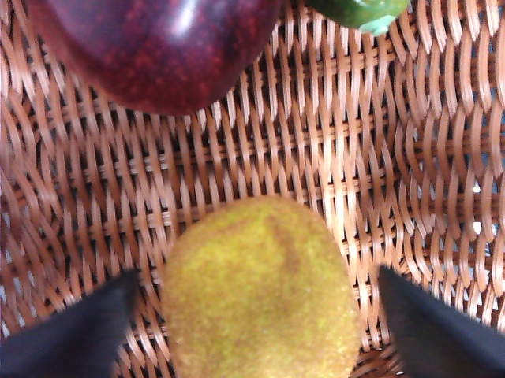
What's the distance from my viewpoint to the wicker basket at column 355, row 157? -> About 13.9 centimeters
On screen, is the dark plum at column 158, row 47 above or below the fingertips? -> Above
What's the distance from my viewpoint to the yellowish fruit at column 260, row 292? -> About 9.3 centimeters
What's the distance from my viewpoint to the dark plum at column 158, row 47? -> About 7.7 centimeters
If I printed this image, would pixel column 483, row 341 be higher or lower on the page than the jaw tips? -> Lower
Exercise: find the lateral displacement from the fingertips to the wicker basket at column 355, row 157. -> 3.7 centimeters right
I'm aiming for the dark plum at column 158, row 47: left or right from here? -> Left
